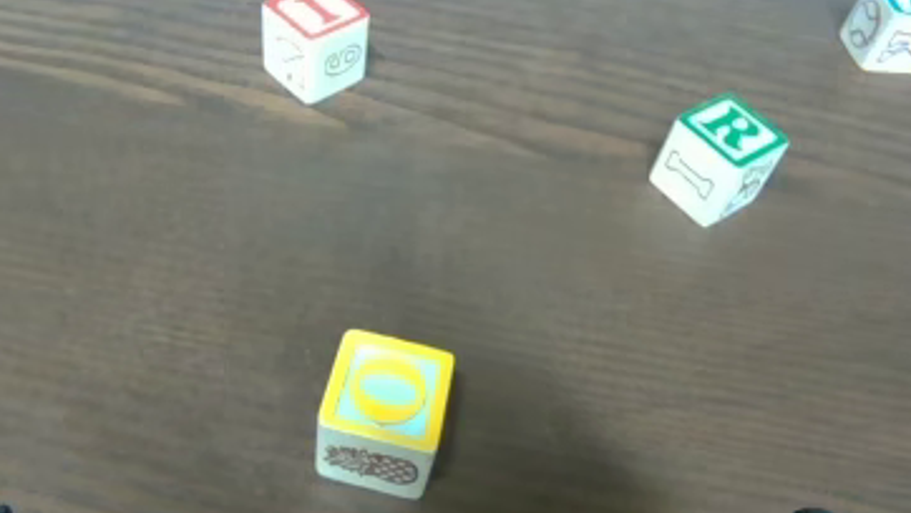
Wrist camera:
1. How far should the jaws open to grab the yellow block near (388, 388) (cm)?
2.9 centimetres
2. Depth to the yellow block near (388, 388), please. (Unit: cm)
20.4 centimetres
